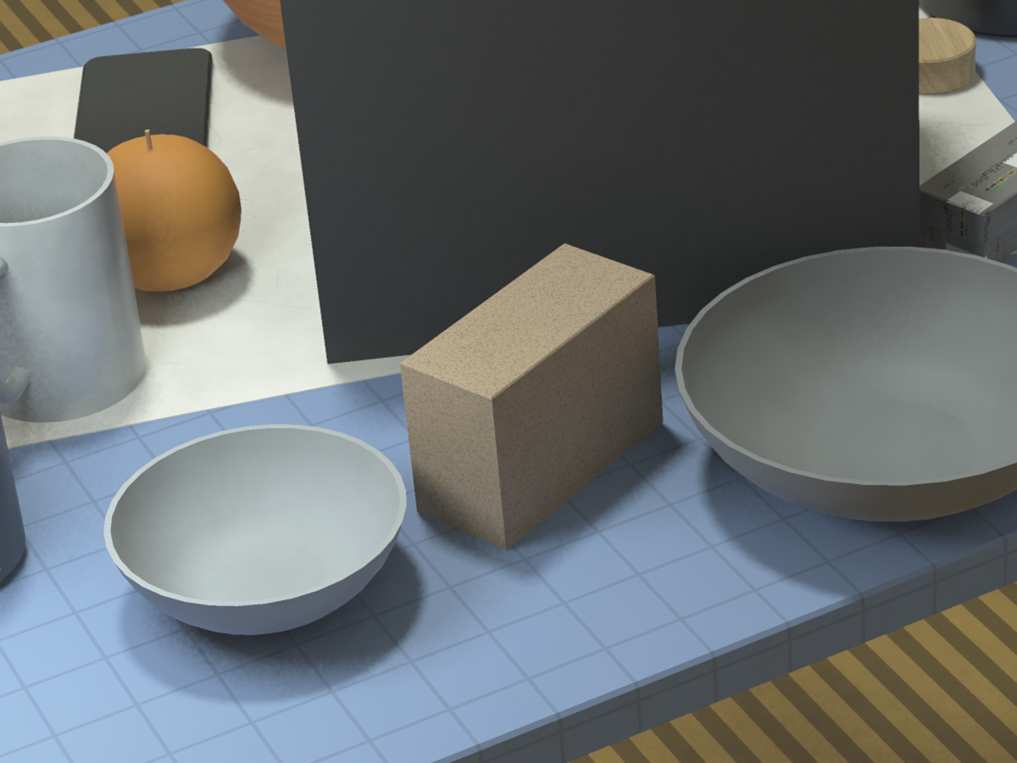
The real-world distance between the surface at (334, 84) and the surface at (881, 187) is approximately 0.3 meters.
The surface at (841, 24) appears at a camera distance of 1.5 meters.
Along the camera's viewing axis, the surface at (63, 651) is 1.4 meters out.
The estimated depth of the box at (533, 394) from the camera is 1.4 meters.
The distance between the lens and the bowl at (257, 526) is 1.4 meters.
In this image, the depth of the surface at (334, 84) is roughly 1.5 meters.
The photo places the surface at (343, 448) at a depth of 1.4 meters.
